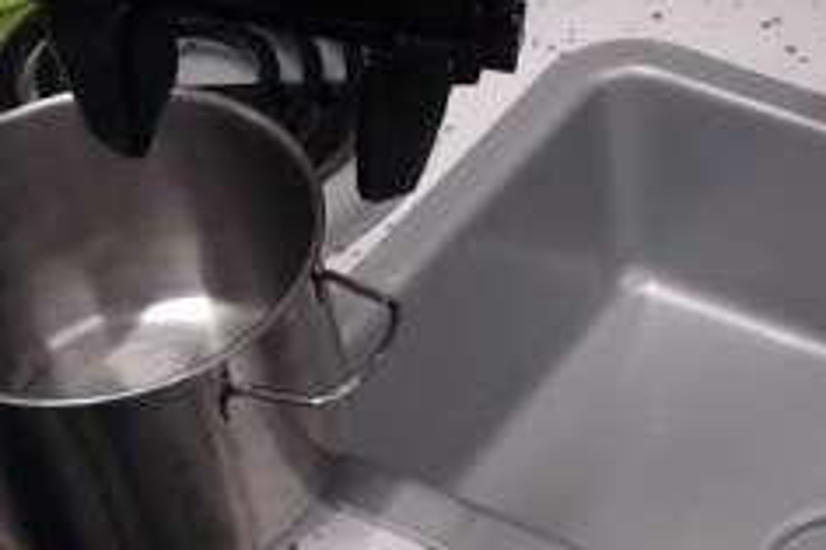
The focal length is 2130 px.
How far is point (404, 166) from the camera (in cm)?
42.2
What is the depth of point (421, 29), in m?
0.392
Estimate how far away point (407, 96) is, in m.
0.403
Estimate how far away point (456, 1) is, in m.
0.393
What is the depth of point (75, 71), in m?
0.415
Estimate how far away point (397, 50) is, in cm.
39.4
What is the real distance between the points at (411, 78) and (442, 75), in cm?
0.6
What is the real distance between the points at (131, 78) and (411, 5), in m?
0.069
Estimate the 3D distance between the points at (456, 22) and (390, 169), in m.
0.042
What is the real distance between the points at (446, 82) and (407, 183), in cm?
3.3
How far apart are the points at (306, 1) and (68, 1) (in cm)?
4.4
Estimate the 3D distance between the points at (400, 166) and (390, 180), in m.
0.006
